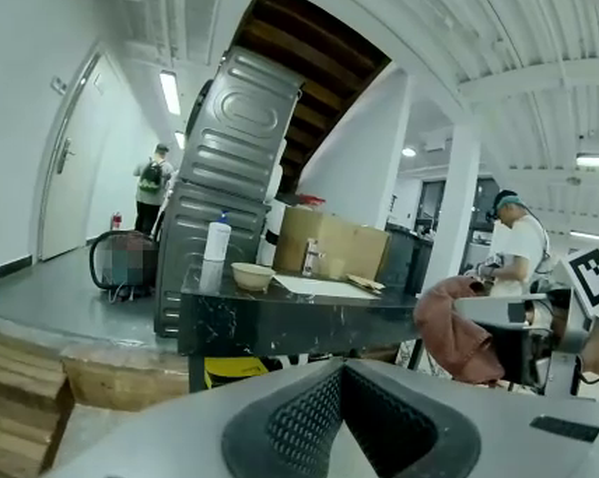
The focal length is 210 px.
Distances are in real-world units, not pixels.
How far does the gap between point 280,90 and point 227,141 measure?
0.461 metres

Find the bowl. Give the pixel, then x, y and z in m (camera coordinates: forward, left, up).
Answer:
(254, 274), at (0.531, 0.116, -0.088)

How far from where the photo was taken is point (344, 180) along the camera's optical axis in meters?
2.036

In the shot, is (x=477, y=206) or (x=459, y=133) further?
(x=477, y=206)

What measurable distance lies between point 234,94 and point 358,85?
1436 mm

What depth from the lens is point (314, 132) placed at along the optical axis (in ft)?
7.927

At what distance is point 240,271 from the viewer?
52.7cm

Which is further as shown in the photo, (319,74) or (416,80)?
(319,74)

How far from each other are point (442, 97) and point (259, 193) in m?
1.979

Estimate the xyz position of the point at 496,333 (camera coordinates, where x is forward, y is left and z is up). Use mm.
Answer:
(140, -192, -92)

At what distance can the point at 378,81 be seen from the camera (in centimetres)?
181.0

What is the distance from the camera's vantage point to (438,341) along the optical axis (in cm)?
17.1

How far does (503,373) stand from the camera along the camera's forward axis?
4.85 inches

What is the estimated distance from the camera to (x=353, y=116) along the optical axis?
2.174 metres

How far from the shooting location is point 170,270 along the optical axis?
3.487 ft

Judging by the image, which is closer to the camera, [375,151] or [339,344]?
[339,344]

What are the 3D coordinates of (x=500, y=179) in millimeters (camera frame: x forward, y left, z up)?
(2469, -3192, 1080)

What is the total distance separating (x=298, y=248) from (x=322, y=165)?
1665mm
